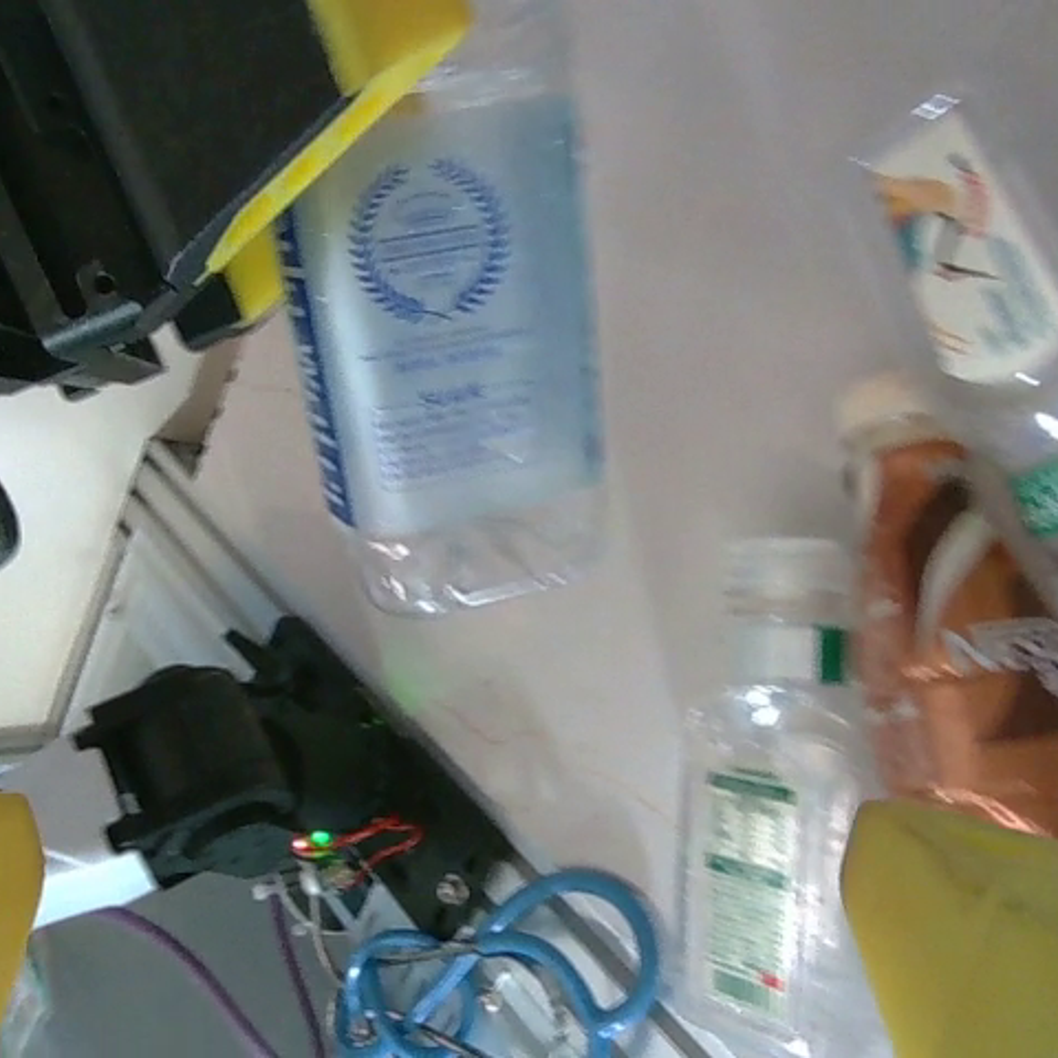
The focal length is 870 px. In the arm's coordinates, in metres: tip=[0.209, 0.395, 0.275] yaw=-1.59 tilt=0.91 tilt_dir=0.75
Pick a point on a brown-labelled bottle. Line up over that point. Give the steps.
Brown-labelled bottle: pixel (975, 640)
Spot straight below the gripper: (914, 721)
Error right in the image: about 0.015 m
Error up in the image: about 0.022 m
Image right, in the arm's axes = (cos(yaw), sin(yaw)) = (cos(-1.59), sin(-1.59)) = (-0.019, -1.000)
Image up, in the arm's axes = (-sin(yaw), cos(yaw)) = (1.000, -0.019)
Move = error right * image right + error up * image up = 0.015 * (-0.019, -1.000) + 0.022 * (1.000, -0.019) = (0.022, -0.015) m
New position = tip + move = (0.209, 0.395) + (0.022, -0.015) = (0.231, 0.380) m
Distance to move = sqrt(0.022^2 + (-0.015)^2) = 0.027 m
Lined up already (within 0.02 m)? 0.027 >= 0.02, so no
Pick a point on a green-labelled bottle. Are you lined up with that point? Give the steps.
Green-labelled bottle: pixel (750, 827)
Spot straight below the gripper: (914, 721)
Error right in the image: about -0.049 m
Error up in the image: about -0.036 m
Image right, in the arm's axes = (cos(yaw), sin(yaw)) = (cos(-1.59), sin(-1.59)) = (-0.019, -1.000)
Image up, in the arm's axes = (-sin(yaw), cos(yaw)) = (1.000, -0.019)
Move = error right * image right + error up * image up = -0.049 * (-0.019, -1.000) + (-0.036) * (1.000, -0.019) = (-0.035, 0.050) m
New position = tip + move = (0.209, 0.395) + (-0.035, 0.050) = (0.174, 0.445) m
Distance to move = sqrt((-0.035)^2 + 0.050^2) = 0.061 m
Lined up (within 0.02 m)? 0.061 >= 0.02, so no
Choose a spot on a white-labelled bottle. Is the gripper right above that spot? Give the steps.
White-labelled bottle: pixel (968, 243)
Spot straight below the gripper: (914, 721)
Error right in the image: about 0.023 m
Error up in the image: about 0.131 m
Image right, in the arm's axes = (cos(yaw), sin(yaw)) = (cos(-1.59), sin(-1.59)) = (-0.019, -1.000)
Image up, in the arm's axes = (-sin(yaw), cos(yaw)) = (1.000, -0.019)
Move = error right * image right + error up * image up = 0.023 * (-0.019, -1.000) + 0.131 * (1.000, -0.019) = (0.131, -0.025) m
New position = tip + move = (0.209, 0.395) + (0.131, -0.025) = (0.340, 0.370) m
Distance to move = sqrt(0.131^2 + (-0.025)^2) = 0.133 m
Lined up (within 0.02 m)? 0.133 >= 0.02, so no
